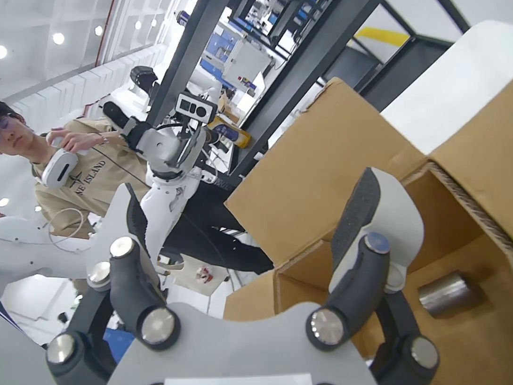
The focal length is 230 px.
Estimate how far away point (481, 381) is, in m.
0.189
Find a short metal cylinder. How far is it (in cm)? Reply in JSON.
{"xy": [445, 296], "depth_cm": 23.1}
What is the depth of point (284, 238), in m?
0.306
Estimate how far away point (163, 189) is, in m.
0.454
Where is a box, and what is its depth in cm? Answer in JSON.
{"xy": [487, 194], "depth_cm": 14.3}
